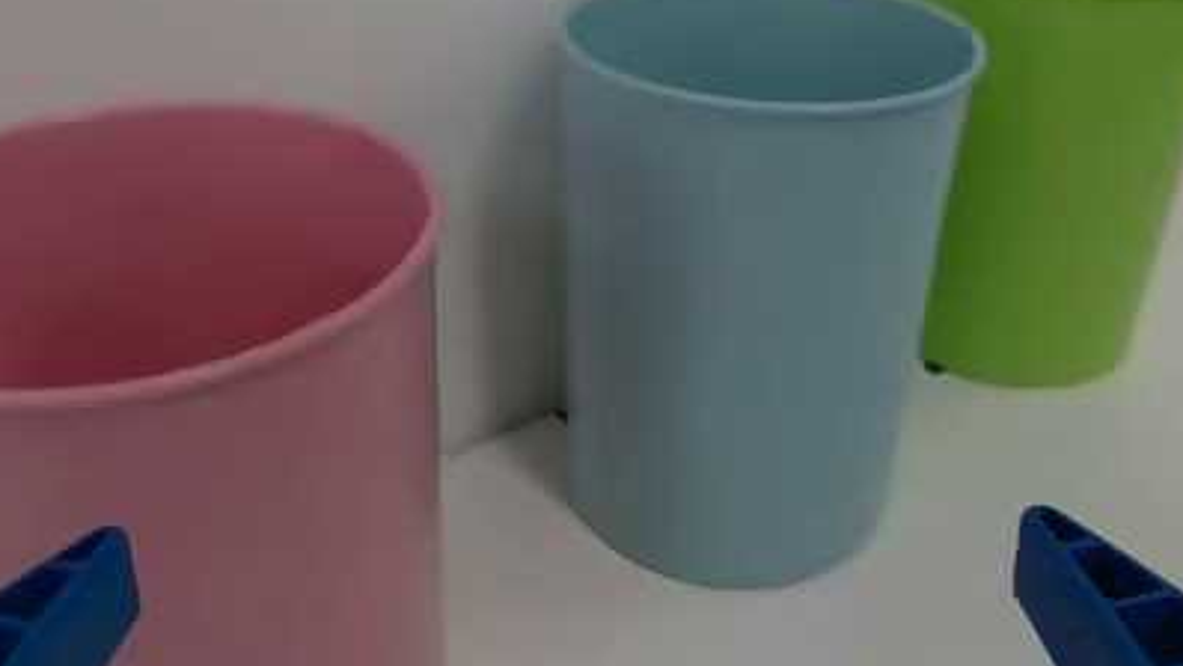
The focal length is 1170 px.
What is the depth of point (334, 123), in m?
0.371
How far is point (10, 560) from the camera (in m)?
0.264
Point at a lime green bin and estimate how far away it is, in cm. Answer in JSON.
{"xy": [1071, 126], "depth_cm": 55.5}
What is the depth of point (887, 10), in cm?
49.9
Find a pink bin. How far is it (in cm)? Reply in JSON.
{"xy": [159, 515], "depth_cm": 26.3}
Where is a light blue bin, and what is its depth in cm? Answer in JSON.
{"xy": [753, 277], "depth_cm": 42.0}
